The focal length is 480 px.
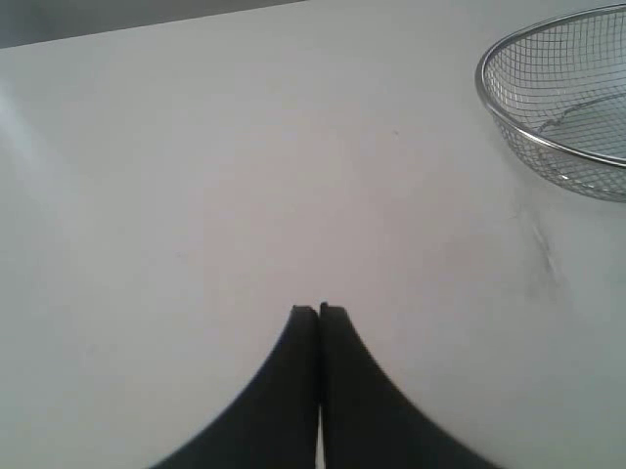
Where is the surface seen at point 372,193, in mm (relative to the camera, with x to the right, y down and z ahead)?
(45, -14, 356)

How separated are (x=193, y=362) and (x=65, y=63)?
497 mm

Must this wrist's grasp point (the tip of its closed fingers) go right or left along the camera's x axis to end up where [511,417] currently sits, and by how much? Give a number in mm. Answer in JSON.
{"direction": "right", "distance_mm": 90}

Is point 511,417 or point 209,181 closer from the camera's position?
point 511,417

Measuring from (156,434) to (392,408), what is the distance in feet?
0.648

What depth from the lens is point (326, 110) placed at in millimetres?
455

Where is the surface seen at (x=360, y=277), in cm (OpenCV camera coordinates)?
(3.0, 3.9, 29.7)

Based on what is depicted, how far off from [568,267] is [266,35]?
462 mm

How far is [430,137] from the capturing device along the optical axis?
404mm

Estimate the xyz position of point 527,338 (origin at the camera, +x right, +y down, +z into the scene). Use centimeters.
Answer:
(11.3, 6.6, 25.4)

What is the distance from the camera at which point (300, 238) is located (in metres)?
0.327

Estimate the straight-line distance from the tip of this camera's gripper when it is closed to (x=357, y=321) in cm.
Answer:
15.7

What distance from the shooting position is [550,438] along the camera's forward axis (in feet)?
0.708

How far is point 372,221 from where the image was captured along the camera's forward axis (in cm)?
33.4

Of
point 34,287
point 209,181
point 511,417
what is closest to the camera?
point 511,417

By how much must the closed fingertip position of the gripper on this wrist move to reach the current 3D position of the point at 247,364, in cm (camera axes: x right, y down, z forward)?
(-3.6, 4.9, 13.8)

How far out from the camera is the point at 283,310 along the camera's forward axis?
28.3cm

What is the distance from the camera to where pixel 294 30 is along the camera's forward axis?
61.0 centimetres

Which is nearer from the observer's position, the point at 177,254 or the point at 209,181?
the point at 177,254

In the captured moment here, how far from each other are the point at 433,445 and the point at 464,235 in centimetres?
26.5

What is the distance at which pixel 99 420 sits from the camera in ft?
0.794

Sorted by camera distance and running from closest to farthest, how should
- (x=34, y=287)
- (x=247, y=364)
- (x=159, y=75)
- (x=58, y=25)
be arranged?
(x=247, y=364), (x=34, y=287), (x=159, y=75), (x=58, y=25)

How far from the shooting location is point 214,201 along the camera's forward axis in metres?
0.368

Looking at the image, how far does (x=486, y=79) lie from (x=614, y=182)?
0.110 metres

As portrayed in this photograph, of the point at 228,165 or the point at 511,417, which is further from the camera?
the point at 228,165

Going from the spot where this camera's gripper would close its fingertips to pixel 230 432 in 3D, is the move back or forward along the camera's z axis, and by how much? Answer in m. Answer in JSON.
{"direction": "back", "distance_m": 0.052}

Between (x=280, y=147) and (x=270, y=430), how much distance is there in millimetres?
360
